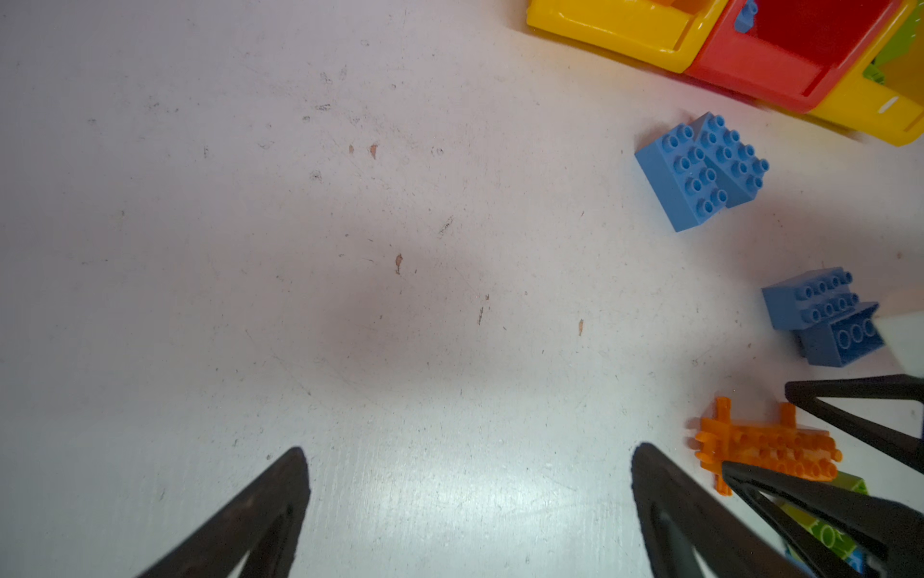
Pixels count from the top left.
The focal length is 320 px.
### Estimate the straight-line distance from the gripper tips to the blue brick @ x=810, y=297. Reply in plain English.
About 298 millimetres.

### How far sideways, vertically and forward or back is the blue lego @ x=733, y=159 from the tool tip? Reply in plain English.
Head 200 millimetres right, 57 millimetres up and 190 millimetres forward.

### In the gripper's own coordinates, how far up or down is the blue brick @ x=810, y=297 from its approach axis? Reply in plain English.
The up/down move of the end effector in its own frame that lines it up with the blue brick @ x=810, y=297 is 29 millimetres down.

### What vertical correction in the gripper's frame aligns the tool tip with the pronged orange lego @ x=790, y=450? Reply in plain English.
The up/down move of the end effector in its own frame that lines it up with the pronged orange lego @ x=790, y=450 is 108 millimetres down.

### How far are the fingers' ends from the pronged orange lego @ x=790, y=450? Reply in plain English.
It's 264 millimetres.

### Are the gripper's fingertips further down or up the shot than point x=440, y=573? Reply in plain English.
The gripper's fingertips are further up in the shot.

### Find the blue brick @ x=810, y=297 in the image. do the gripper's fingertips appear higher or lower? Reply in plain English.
The gripper's fingertips are lower in the image.

